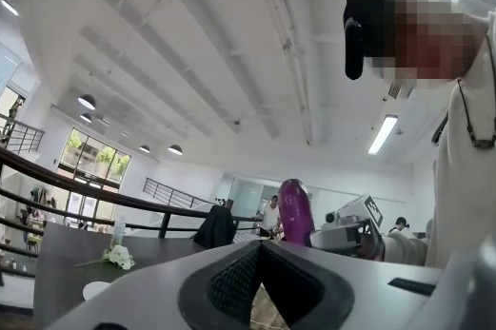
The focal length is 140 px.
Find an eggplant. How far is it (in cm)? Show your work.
Position in the image: (293, 211)
Edges: (280, 215), (311, 211)
Apparent span = sqrt((311 - 280)**2 + (215 - 211)**2) = 31 px
True span ~ 4.1 cm
Distance = focal length * true span / apparent span = 140 * 4.1 / 31 = 18.5 cm
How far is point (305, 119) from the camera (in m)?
2.983
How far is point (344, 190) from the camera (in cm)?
339.9
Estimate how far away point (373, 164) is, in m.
3.214
